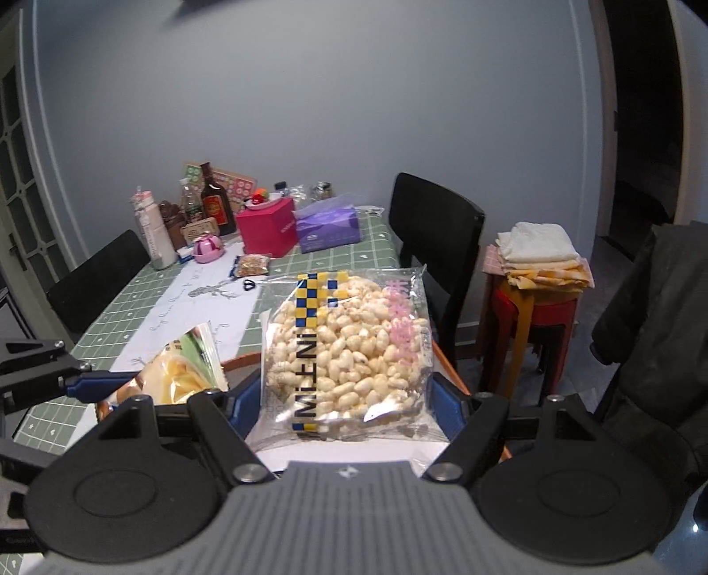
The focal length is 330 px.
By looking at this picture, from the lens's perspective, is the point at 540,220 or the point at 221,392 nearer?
the point at 221,392

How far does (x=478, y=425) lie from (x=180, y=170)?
1175 mm

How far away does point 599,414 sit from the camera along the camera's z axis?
1.855 feet

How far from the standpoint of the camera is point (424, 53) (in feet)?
2.547

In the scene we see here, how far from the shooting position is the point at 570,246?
31.26 inches

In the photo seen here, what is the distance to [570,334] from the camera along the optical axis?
0.900m

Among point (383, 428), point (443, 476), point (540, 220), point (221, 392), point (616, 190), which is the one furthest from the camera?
point (616, 190)

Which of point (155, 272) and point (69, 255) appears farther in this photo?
point (69, 255)

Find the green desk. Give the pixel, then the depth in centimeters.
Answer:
[336,256], 75.1 centimeters

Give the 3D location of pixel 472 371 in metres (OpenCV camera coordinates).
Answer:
(0.507, 0.297, 1.276)

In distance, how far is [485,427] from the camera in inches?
2.97

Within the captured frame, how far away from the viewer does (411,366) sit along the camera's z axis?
132 millimetres

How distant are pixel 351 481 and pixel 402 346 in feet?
0.287

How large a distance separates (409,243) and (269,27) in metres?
0.791

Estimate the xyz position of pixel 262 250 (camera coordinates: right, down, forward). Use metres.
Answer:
(-0.218, -0.121, 0.808)

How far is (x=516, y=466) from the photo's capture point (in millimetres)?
54

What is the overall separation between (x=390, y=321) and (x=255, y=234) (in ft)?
2.329

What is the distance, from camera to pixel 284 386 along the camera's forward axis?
5.08 inches

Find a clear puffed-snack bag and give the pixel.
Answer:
(345, 340)
